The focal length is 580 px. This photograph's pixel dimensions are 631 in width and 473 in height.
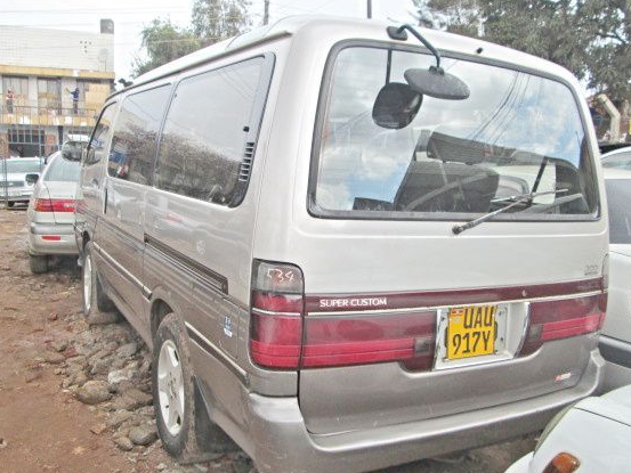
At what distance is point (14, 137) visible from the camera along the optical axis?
32.4 m

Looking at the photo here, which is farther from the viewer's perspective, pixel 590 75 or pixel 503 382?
pixel 590 75

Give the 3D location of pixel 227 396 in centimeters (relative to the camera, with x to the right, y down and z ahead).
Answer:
(-35, 64, 232)

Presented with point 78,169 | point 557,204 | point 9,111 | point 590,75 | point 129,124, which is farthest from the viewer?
point 9,111

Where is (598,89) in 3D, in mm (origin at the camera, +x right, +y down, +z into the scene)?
(8994, -4675, 18499)

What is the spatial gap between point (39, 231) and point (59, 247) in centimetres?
29

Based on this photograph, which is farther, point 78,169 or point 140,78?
point 78,169

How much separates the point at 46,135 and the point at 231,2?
73.0ft

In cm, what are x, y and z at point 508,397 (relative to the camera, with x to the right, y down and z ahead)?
(84, 70, 249)

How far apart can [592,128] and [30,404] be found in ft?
12.1

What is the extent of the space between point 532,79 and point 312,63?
1.16 meters

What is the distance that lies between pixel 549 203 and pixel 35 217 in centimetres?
595

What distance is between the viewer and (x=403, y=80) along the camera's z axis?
7.43ft

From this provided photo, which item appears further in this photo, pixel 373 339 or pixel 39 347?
pixel 39 347

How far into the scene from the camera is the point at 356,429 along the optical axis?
85.2 inches

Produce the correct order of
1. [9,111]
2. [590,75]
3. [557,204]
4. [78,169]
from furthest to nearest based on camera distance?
[9,111], [590,75], [78,169], [557,204]

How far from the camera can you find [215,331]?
2.38 m

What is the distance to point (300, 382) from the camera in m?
2.05

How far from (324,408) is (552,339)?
1.12 metres

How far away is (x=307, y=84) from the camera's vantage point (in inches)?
82.1

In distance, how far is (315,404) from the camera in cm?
208

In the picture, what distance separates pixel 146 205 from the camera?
3.32 meters

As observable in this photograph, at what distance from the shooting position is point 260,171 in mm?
2129
